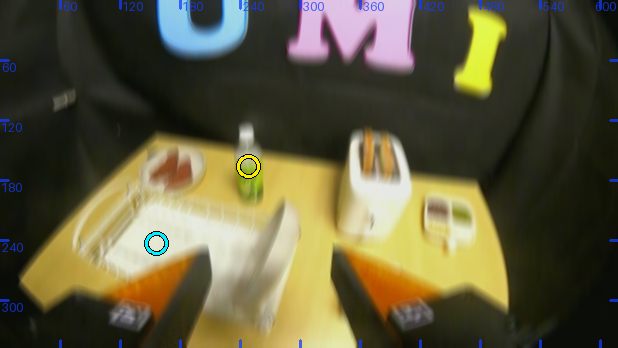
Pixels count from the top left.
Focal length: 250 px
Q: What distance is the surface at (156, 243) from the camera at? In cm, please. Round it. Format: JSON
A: {"answer_cm": 45}
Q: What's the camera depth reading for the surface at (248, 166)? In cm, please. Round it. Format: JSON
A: {"answer_cm": 51}
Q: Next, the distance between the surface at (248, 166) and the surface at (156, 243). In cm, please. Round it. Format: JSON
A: {"answer_cm": 28}
